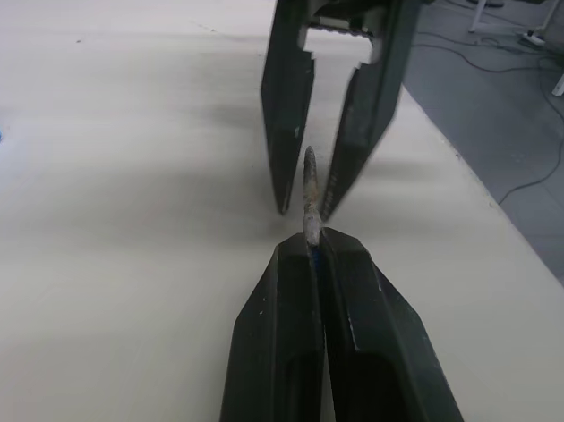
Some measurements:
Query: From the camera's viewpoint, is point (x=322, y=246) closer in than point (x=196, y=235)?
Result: yep
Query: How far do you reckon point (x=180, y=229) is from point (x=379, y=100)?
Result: ~7.5cm
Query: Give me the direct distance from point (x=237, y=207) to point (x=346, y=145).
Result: ~4.7cm
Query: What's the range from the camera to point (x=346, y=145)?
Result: ~10.3cm
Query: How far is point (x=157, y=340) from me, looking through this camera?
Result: ~9.2cm
